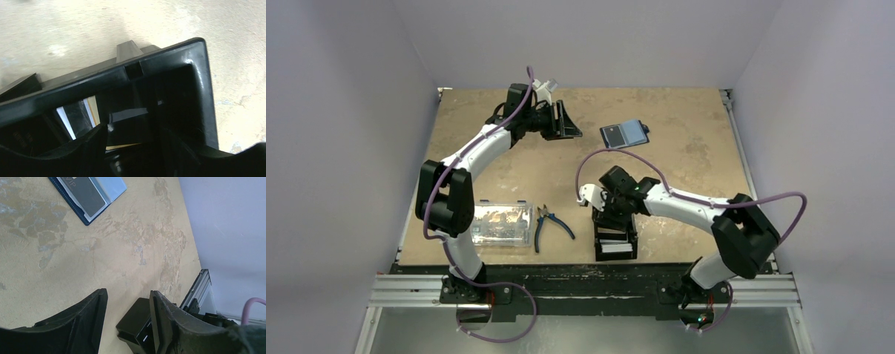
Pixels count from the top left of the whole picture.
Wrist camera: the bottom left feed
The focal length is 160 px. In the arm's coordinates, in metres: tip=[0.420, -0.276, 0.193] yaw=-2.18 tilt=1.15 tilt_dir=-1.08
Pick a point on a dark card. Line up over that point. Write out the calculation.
Dark card: pixel (84, 191)
Going straight down, the gripper lands at: (57, 287)
Gap right in the picture ≈ 0.032 m
Gap up in the picture ≈ 0.182 m
Picture right, in the arm's axes = (cos(yaw), sin(yaw)) = (cos(-2.18), sin(-2.18)) = (-0.572, -0.820)
Picture up, in the arm's axes = (-sin(yaw), cos(yaw)) = (0.820, -0.572)
Move = gap right * picture right + gap up * picture up = 0.032 * (-0.572, -0.820) + 0.182 * (0.820, -0.572) = (0.131, -0.130) m
New position = tip + move = (0.420, -0.276) + (0.131, -0.130) = (0.551, -0.406) m
Length of the move = sqrt(0.131^2 + (-0.130)^2) = 0.185 m
Lined up before the move (within 0.02 m)? 0.185 >= 0.02, so no
